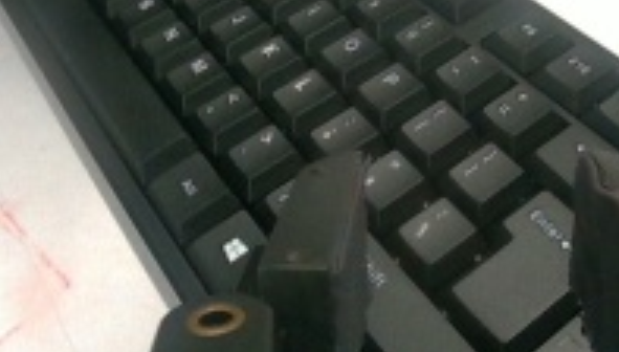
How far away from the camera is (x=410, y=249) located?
0.496 feet

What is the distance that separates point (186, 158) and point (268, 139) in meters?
0.024

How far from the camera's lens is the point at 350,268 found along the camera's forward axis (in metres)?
0.081

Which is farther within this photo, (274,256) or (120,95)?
(120,95)

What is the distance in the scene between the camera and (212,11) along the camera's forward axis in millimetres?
217

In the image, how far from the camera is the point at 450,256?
0.148 metres

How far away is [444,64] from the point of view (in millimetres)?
181

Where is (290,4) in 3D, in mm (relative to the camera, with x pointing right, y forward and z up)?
(-5, 212, 52)

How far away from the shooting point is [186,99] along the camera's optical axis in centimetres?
19.5

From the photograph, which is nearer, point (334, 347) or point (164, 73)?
point (334, 347)

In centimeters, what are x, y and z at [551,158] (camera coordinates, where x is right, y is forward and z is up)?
(5.7, 15.6, 0.4)

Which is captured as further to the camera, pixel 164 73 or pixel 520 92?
pixel 164 73

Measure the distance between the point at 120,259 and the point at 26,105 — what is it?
7.6cm

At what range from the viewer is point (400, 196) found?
0.159 m

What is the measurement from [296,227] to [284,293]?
0.034 feet

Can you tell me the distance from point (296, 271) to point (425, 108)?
106 millimetres

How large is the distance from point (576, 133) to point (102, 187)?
13.4 cm

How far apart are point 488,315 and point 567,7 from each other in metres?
0.130

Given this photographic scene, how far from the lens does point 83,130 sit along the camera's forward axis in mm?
205

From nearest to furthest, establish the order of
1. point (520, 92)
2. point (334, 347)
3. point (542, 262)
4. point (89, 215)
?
point (334, 347)
point (542, 262)
point (520, 92)
point (89, 215)

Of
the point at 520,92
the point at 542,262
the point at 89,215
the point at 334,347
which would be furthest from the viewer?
the point at 89,215

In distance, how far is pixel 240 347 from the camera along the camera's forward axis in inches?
2.74

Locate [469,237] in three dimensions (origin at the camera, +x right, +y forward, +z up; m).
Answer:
(0.036, 0.149, -0.014)
